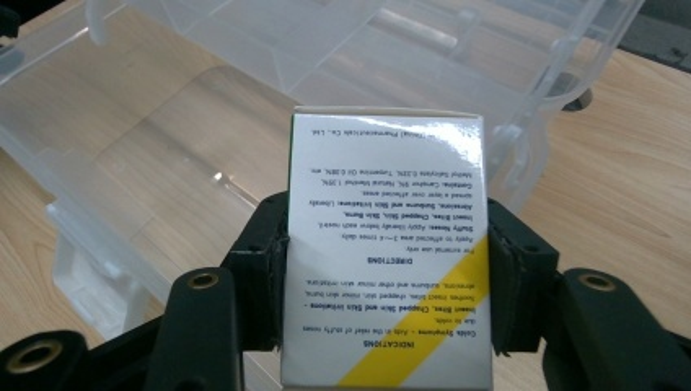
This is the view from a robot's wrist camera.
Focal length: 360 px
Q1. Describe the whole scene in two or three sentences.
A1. Two black gripper fingers hold a white printed box with a yellow diagonal stripe, and its text appears upside down. Behind it is a clear plastic container with its lid open, resting on a light wood-grain surface. A strip of dark floor can be seen in the upper right corner.

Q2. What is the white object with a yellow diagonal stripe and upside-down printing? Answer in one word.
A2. Box

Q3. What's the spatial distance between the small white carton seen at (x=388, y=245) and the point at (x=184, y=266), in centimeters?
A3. 22.3 cm.

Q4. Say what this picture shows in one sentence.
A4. A black gripper holds a small white medicine box with a yellow stripe above a clear plastic container on a wood-grain surface.

